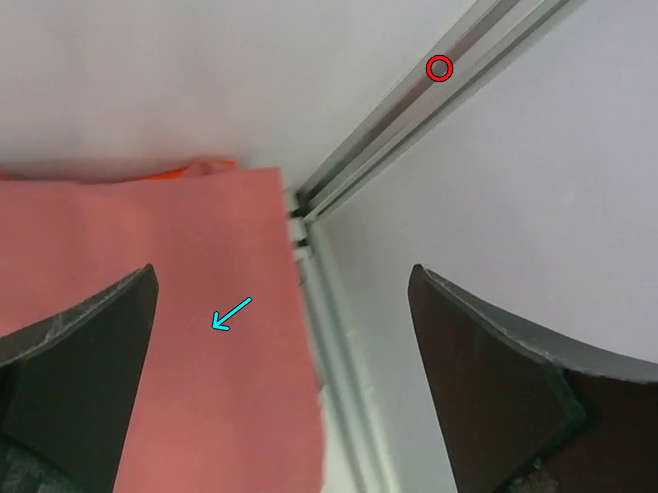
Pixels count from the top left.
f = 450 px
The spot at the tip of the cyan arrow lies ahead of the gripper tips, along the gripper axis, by 55 mm.
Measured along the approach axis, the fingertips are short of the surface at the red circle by 179 mm.
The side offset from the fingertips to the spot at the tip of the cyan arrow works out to 44 mm to the left.
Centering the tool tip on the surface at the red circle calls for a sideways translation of 101 mm to the right.
